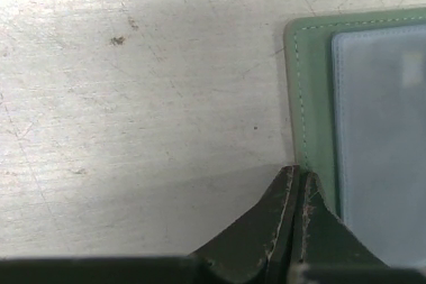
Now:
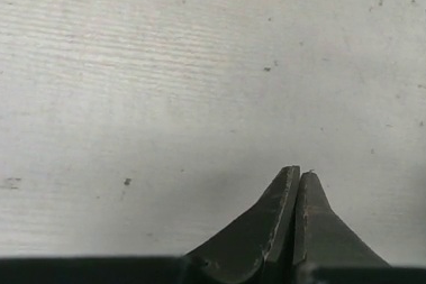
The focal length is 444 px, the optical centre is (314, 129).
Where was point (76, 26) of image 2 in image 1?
out of view
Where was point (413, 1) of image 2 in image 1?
out of view
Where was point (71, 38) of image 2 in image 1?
out of view
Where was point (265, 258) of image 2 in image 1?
on the gripper
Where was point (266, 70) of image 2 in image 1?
[116, 42]
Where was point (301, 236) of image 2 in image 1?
on the gripper
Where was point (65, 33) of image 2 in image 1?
out of view
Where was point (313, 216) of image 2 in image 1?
on the gripper
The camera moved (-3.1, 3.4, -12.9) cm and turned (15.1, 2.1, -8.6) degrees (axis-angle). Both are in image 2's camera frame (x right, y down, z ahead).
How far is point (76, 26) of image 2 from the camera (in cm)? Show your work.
In image 1: out of view, so can't triangulate
Depth ~ 22.1 cm
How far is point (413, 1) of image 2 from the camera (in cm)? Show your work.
In image 1: out of view, so can't triangulate
Depth ~ 28.6 cm
